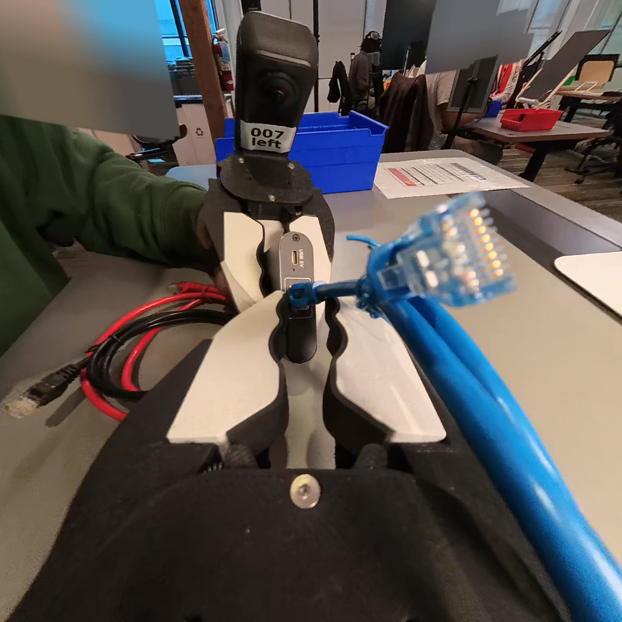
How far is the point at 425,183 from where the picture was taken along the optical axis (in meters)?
0.524

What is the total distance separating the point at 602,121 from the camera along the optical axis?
3506mm

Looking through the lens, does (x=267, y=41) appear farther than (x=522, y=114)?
No

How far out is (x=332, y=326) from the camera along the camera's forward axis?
0.340ft

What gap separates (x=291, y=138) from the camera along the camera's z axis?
0.199 metres

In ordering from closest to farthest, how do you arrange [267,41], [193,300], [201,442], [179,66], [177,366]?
[201,442], [177,366], [267,41], [193,300], [179,66]

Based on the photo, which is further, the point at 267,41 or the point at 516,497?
the point at 267,41

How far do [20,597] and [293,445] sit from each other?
14.5 centimetres

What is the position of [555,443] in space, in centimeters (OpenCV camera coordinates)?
(16.0, 8.7, 17.1)

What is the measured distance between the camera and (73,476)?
0.163 metres

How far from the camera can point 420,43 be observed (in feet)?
10.404

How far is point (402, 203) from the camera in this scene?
0.457 metres

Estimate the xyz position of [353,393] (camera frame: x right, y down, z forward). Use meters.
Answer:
(0.012, 0.023, 0.074)

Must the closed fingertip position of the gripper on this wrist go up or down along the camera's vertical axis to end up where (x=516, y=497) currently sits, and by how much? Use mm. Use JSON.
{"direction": "down", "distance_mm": 38}

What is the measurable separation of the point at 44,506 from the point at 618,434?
36.2cm

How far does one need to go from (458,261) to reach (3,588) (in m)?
0.244

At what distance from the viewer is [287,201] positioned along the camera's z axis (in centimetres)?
19.9

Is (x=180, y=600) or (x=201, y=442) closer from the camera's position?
(x=180, y=600)

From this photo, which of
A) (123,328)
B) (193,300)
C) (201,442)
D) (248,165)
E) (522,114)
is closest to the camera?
(201,442)

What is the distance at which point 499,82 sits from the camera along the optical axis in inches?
95.08

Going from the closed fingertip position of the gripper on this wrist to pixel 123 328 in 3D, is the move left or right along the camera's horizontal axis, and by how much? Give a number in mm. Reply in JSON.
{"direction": "left", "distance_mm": 163}

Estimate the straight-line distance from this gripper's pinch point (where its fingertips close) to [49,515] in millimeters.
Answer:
193

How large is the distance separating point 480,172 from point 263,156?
0.564 m

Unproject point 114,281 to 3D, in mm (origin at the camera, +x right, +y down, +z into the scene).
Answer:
(-235, -36, 312)

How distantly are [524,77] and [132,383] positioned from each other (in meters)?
4.089

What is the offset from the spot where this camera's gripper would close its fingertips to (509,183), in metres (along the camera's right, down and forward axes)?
(0.390, -0.241, 0.367)

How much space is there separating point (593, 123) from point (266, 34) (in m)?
5.709
